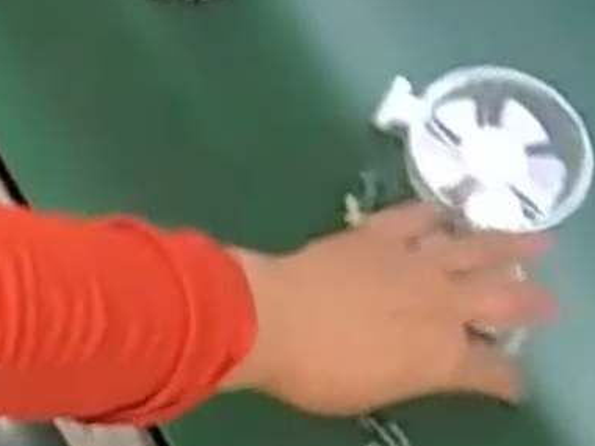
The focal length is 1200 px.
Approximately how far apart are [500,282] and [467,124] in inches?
5.10

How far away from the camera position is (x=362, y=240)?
54.2 cm

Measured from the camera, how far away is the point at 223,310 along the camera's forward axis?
1.465 feet

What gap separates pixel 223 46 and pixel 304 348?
405 millimetres

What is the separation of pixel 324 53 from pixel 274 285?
0.44 meters

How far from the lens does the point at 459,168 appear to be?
64.8 centimetres

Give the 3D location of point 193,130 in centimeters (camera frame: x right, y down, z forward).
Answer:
(-7.7, -6.8, 88.6)

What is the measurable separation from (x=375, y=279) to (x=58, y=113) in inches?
17.15

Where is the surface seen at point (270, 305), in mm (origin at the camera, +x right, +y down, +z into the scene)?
(-12, 33, 486)

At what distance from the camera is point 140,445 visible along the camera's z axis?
565 millimetres

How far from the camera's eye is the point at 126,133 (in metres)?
0.89

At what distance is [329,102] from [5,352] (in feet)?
1.83

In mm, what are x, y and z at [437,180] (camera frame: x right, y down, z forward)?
(71, -22, 642)

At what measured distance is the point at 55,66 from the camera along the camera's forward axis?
868 millimetres

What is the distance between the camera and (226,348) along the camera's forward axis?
1.478 feet

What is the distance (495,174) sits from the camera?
2.140 ft

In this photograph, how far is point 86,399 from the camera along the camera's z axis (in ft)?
1.43
